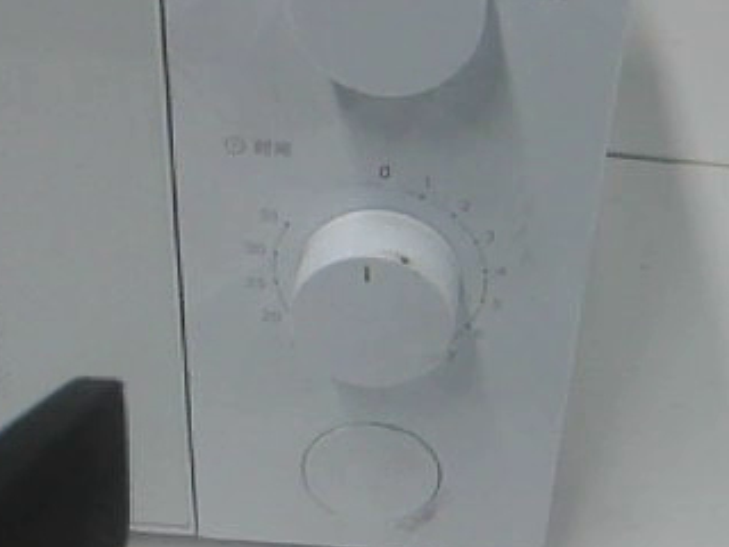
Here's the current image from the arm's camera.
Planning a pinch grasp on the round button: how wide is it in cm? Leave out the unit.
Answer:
3.5
